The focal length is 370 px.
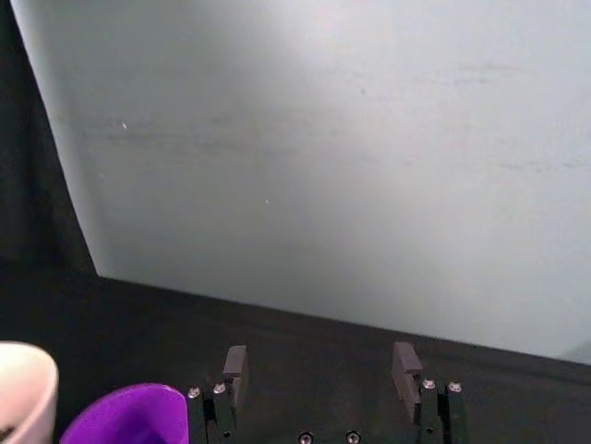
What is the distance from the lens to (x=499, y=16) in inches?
20.35

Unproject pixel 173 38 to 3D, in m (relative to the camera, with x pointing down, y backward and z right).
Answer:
(-0.346, -0.678, -0.228)

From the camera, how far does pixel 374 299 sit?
0.733m

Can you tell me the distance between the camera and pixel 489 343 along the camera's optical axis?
69.5 cm

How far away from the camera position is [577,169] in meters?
0.553

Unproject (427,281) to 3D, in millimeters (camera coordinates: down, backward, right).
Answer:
(112, -689, 251)

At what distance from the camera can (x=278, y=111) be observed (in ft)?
2.175

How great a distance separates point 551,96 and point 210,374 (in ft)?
1.953

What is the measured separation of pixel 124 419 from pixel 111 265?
0.808 metres

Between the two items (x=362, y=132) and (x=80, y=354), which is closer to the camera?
(x=80, y=354)

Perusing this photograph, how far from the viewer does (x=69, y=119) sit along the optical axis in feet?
2.670

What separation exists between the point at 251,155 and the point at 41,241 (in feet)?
1.674

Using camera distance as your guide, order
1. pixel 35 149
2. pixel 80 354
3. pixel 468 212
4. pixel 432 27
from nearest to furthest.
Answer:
pixel 80 354 < pixel 432 27 < pixel 468 212 < pixel 35 149

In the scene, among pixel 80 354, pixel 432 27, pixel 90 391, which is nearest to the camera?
pixel 90 391

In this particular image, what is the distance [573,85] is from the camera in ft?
1.701

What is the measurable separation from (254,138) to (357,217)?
24.7cm

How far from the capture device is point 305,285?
76.9 cm

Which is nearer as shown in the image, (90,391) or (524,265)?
(90,391)

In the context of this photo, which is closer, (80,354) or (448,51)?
(80,354)

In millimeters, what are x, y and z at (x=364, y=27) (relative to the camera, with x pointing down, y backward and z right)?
(-311, -577, 111)

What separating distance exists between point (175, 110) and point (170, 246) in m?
0.307

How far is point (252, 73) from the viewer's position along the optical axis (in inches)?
25.77

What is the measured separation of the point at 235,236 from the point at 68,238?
368mm
